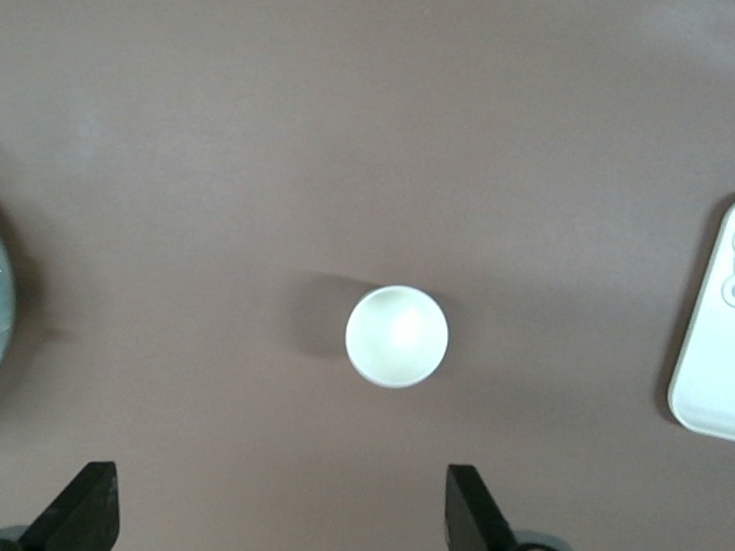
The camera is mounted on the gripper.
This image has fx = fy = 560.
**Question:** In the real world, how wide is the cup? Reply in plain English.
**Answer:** I'd say 77 millimetres.

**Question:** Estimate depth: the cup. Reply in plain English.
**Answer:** The camera is 433 millimetres from the cup.

